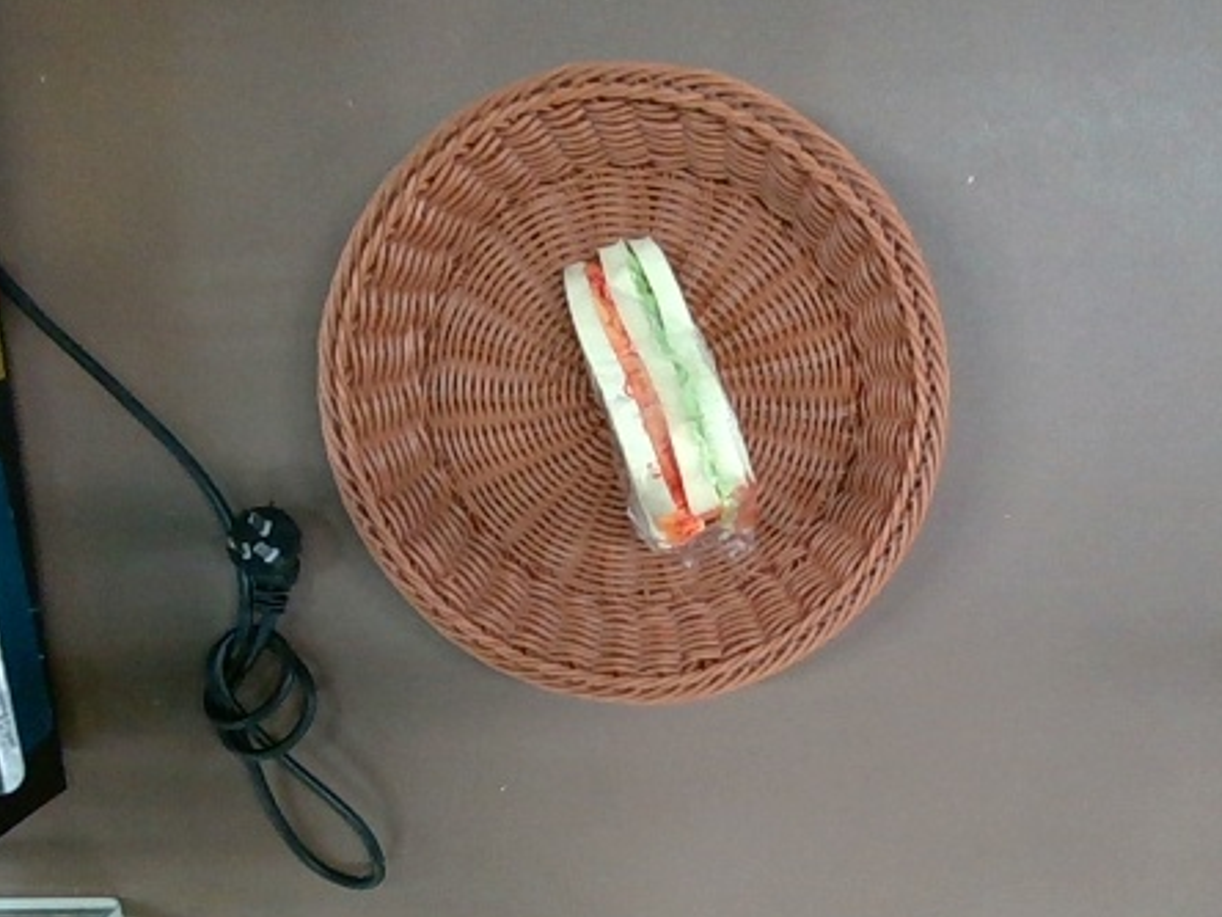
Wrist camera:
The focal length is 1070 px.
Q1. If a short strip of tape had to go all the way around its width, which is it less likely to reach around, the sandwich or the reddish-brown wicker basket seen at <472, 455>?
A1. the reddish-brown wicker basket

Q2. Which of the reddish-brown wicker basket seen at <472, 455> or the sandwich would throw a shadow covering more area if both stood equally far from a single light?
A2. the reddish-brown wicker basket

